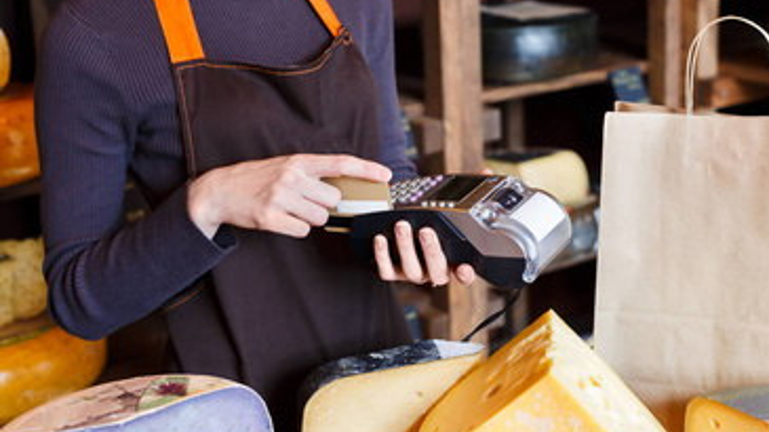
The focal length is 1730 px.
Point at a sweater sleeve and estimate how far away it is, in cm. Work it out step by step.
Pixel: (95, 188)
Edges: (57, 15), (133, 319)
Span in the image = sqrt((133 - 57)^2 + (319 - 15)^2) = 313 px
Physical span: about 34.1 cm
Distance from the camera = focal length * physical span / span in the image = 1730 * 34.1 / 313 = 188.5 cm
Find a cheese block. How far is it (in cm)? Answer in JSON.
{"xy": [378, 403], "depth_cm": 177.0}
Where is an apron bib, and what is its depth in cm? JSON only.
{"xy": [274, 270], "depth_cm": 202.8}
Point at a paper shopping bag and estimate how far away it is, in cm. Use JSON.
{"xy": [742, 258], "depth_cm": 174.1}
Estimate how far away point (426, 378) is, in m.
1.777
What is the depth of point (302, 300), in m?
2.040
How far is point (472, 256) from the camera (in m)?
1.821
